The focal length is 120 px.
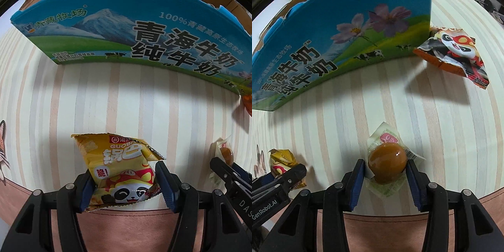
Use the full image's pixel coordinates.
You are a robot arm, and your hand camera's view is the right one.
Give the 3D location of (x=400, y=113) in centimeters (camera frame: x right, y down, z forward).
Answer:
(2.3, -1.3, 12.2)

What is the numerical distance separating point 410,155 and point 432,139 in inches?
1.11

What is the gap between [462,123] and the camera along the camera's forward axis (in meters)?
0.106

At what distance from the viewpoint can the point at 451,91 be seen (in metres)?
0.111

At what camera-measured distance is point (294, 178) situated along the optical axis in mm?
105

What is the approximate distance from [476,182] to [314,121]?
22.1 centimetres

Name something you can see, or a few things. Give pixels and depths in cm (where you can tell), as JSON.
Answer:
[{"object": "clear-wrapped brown egg-shaped snack", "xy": [387, 162]}, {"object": "orange snack packet", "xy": [453, 52]}, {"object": "blue milk carton box", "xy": [312, 51], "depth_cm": 8.2}]

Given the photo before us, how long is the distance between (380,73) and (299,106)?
132mm

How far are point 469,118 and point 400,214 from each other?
0.452 ft

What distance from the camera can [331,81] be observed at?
14.3cm

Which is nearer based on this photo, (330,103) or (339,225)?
(339,225)

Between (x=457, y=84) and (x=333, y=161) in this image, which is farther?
(x=333, y=161)

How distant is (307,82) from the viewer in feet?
0.436

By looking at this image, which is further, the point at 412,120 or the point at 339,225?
the point at 412,120

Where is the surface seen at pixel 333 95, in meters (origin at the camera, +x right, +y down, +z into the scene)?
(-0.056, -0.039, 0.140)

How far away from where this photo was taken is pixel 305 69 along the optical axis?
106 mm

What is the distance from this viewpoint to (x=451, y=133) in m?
0.109

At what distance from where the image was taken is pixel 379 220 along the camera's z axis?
0.375ft
